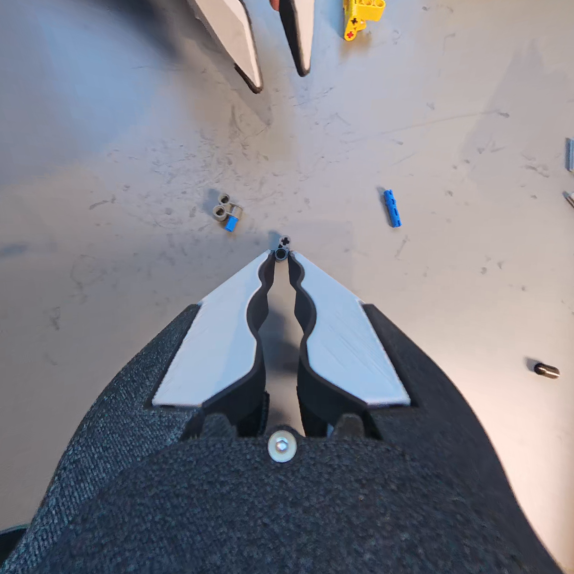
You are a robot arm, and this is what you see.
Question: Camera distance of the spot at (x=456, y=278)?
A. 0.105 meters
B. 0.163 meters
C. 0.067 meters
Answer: B

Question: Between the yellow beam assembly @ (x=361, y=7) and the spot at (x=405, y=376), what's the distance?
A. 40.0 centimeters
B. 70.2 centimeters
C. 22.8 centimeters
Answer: C

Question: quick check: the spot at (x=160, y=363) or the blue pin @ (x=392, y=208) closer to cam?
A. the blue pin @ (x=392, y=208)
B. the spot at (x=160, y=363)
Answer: B

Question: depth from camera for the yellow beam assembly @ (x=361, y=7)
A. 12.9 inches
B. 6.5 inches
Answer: B

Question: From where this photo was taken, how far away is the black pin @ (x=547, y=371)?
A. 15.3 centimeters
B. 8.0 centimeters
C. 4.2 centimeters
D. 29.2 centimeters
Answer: A

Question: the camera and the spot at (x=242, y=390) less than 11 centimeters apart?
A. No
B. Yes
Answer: B

